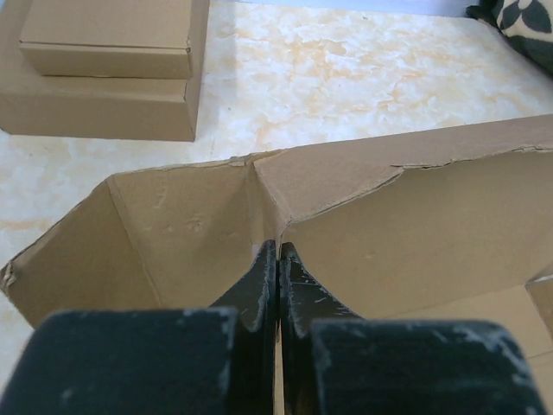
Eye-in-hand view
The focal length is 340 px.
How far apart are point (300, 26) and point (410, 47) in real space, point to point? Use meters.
0.151
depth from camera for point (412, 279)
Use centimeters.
26.9
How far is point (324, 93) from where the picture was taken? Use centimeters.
39.8
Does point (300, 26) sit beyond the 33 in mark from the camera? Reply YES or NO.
NO
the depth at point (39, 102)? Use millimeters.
295
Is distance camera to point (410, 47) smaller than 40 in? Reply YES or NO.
YES
